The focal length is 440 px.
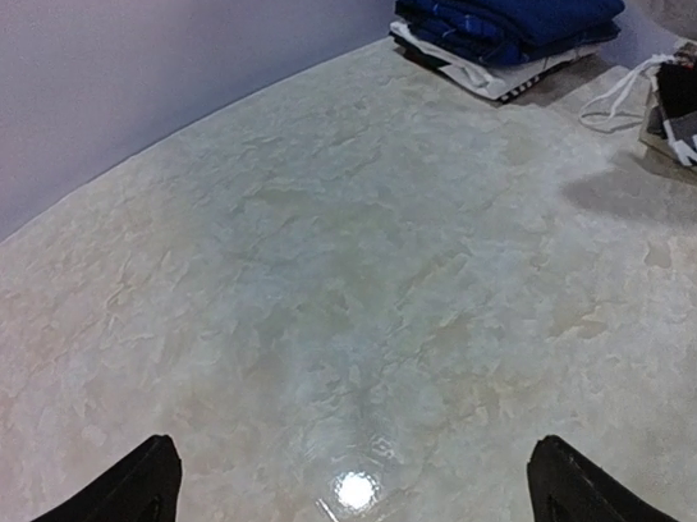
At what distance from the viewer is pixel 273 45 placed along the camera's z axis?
0.554m

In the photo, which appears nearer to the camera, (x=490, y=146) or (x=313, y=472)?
(x=313, y=472)

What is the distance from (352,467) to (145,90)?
0.491 meters

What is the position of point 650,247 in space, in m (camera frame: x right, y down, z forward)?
(0.268, -0.009, 0.324)

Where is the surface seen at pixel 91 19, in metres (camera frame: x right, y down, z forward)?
(-0.298, -0.274, 0.388)

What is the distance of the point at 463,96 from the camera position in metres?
0.495

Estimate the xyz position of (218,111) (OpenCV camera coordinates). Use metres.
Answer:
(-0.175, -0.198, 0.542)

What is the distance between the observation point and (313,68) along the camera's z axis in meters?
0.584

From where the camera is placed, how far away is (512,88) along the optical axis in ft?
1.555

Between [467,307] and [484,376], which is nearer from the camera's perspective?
[484,376]

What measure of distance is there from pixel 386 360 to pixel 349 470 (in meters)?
0.081

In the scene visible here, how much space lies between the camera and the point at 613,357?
0.270 meters

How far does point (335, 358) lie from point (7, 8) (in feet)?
1.629

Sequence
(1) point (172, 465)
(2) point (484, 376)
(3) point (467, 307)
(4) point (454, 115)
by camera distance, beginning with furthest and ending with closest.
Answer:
(4) point (454, 115), (3) point (467, 307), (2) point (484, 376), (1) point (172, 465)

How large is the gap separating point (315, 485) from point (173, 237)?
0.880 feet

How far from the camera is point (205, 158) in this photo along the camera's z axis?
1.563 ft

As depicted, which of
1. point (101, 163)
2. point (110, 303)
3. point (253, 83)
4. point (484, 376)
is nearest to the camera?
point (484, 376)

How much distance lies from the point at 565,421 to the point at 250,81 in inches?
21.87

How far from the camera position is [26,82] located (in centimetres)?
38.0

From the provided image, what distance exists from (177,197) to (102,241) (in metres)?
0.094

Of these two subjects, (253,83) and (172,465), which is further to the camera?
(253,83)

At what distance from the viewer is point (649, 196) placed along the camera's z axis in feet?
1.185

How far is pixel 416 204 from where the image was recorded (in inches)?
15.31
